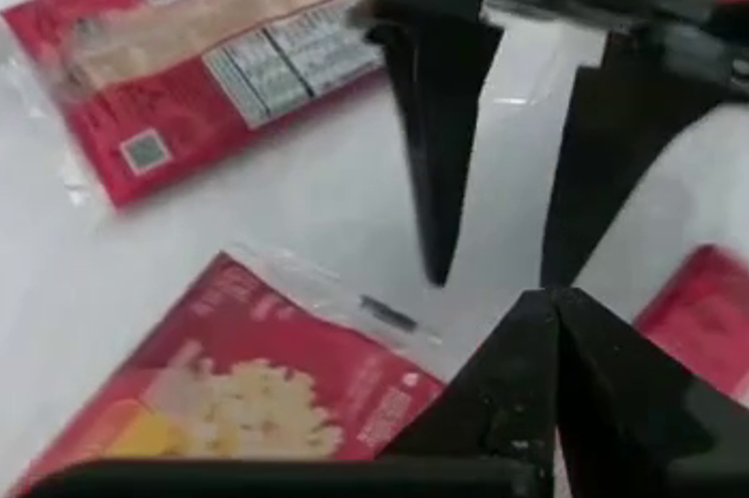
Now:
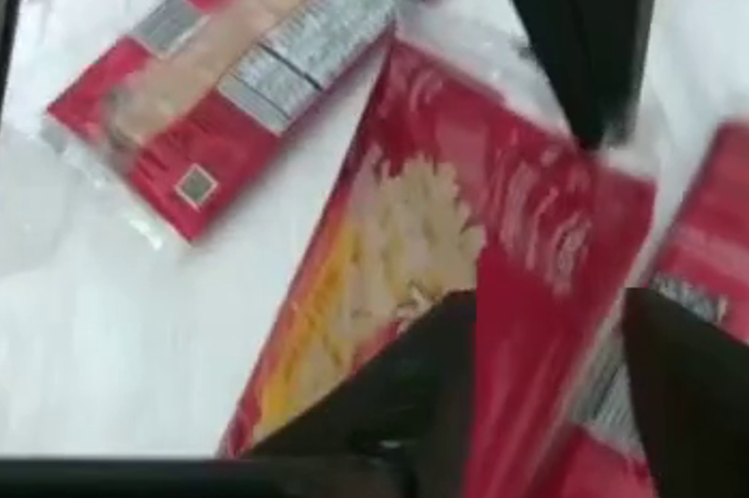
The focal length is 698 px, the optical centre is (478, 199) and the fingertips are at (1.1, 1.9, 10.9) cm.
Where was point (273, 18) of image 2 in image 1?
[286, 8]
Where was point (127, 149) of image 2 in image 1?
[81, 87]
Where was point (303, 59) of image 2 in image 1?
[304, 60]
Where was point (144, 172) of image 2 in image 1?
[92, 118]
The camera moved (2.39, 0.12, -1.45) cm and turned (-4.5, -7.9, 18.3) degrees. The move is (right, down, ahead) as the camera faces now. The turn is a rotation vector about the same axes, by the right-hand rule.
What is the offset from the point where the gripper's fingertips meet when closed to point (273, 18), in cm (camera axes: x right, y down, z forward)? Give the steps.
Match in image 1: (286, 8)
Lens distortion: small
Without the rotation = (286, 8) rotated by (4.5, 7.9, -18.3) degrees = (324, 11)
Shift in x = 324 - 273 = 51 px
Pixels from centre = 324 - 478 = -154 px
Depth = (focal length * move right - pixels from centre * move ahead) / shift = (698 * 2.39 - (-154) * (-1.45)) / 51 = (1668.22 - 223.3) / 51 = 1444.92 / 51 = 28.3 cm
Right of the camera = (x - centre x) * depth / focal length = (273 - 478) * 28.3 / 698 = -8.3 cm
Down from the camera = (y - centre y) * depth / focal length = (18 - 199) * 28.3 / 698 = -7.3 cm
Offset = (right, down, depth) - fingertips = (-8.3, -7.3, 28.3) - (1.1, 1.9, 10.9) = (-9.4, -9.2, 17.4) cm
Is that point where the fingertips would close? no
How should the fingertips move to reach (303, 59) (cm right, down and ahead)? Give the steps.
Match in image 1: (304, 60)
Lens distortion: small
Without the rotation = (304, 60) rotated by (4.5, 7.9, -18.3) degrees = (357, 54)
Shift in x = 357 - 303 = 54 px
Pixels from centre = 357 - 478 = -121 px
Depth = (focal length * move right - pixels from centre * move ahead) / shift = (698 * 2.39 - (-121) * (-1.45)) / 54 = (1668.22 - 175.45) / 54 = 1492.77 / 54 = 27.6 cm
Right of the camera = (x - centre x) * depth / focal length = (303 - 478) * 27.6 / 698 = -6.9 cm
Down from the camera = (y - centre y) * depth / focal length = (59 - 199) * 27.6 / 698 = -5.5 cm
Offset = (right, down, depth) - fingertips = (-6.9, -5.5, 27.6) - (1.1, 1.9, 10.9) = (-8.0, -7.4, 16.7) cm
Is that point where the fingertips would close? no
